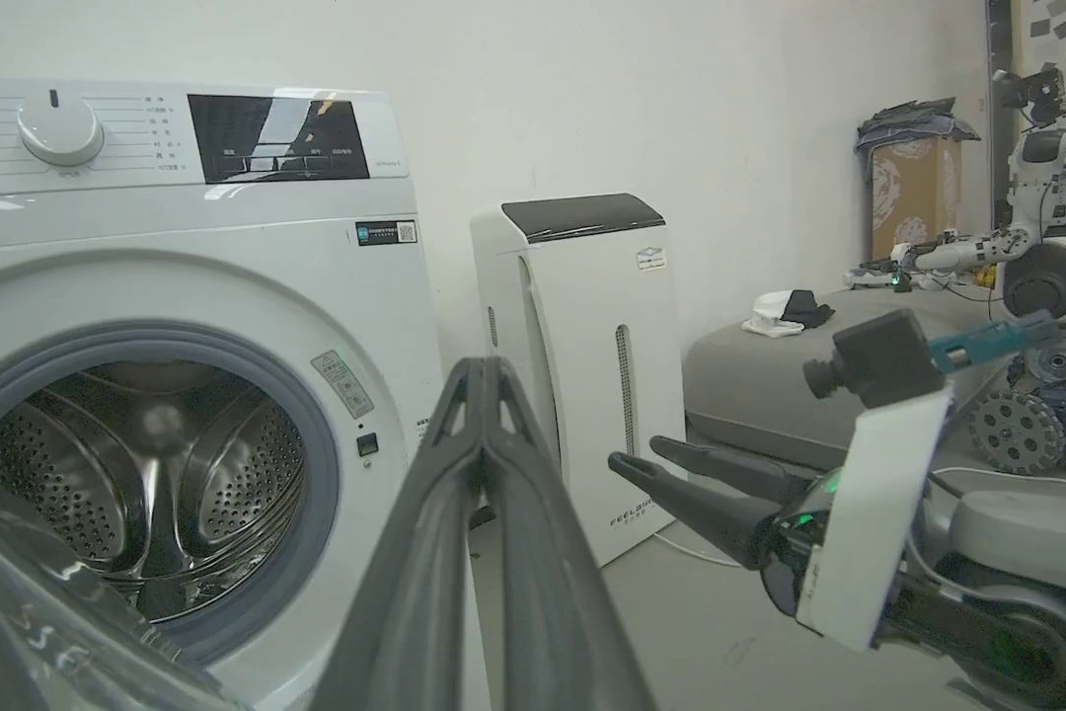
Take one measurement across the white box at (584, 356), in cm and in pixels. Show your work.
Physical size ≈ 74.9 cm
Edges: (565, 198), (610, 561)
Apparent size = sqrt((610 - 565)^2 + (561 - 198)^2) = 366 px
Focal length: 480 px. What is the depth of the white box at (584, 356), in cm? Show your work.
Distance = focal length * physical size / apparent size = 480 * 74.9 / 366 = 98.2 cm
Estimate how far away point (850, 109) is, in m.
1.841
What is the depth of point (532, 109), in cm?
116.2
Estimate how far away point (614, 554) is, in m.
1.012
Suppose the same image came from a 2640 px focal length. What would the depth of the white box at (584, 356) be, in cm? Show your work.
Distance = focal length * physical size / apparent size = 2640 * 74.9 / 366 = 540.3 cm
